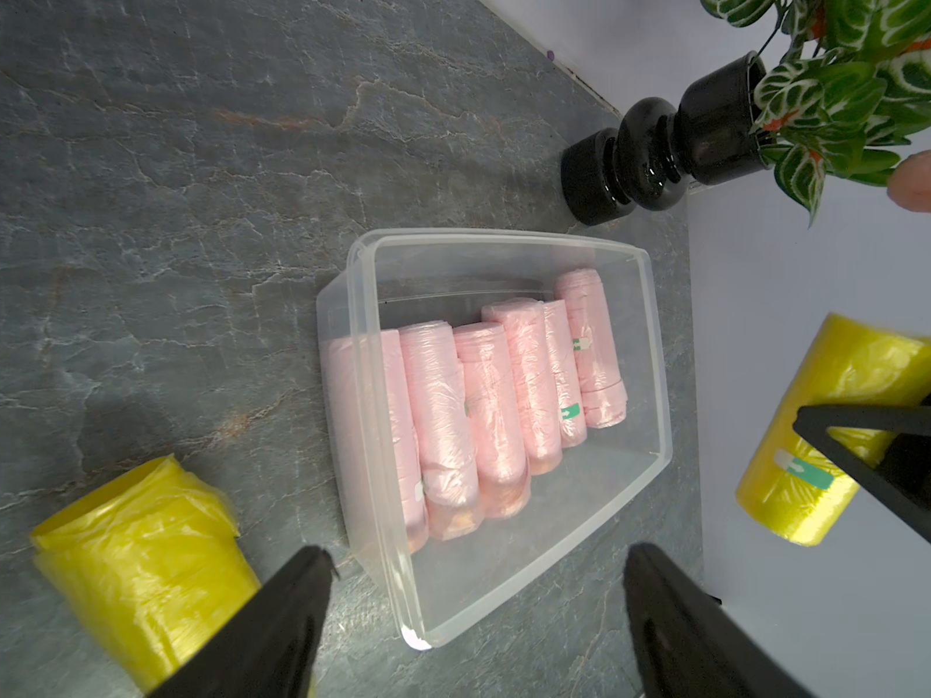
If a depth map placed the black vase seen at column 631, row 166 at the distance where the yellow roll seen at column 138, row 554 really is, would the mapped distance for the black vase seen at column 631, row 166 be too low or too high? Answer in JSON.
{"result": "too low"}
Trimming one side off the image so that the yellow roll seen at column 138, row 554 is cut out, which side goes, the right or left? Answer in JSON.
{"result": "left"}
Which should a helper touch first if told to work through the objects from right to left in this photo, the black vase seen at column 631, row 166 or the pink roll seen at column 480, row 340? Answer in JSON.
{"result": "the black vase"}
To give the black vase seen at column 631, row 166 more sideways clearance from the yellow roll seen at column 138, row 554, which way should the black vase seen at column 631, row 166 be slid in the image, left or right? Answer in JSON.
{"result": "right"}
To focus on the black vase seen at column 631, row 166 instead of the yellow roll seen at column 138, row 554, should a photographer set the lens farther or nearer? Answer in JSON.
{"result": "farther"}
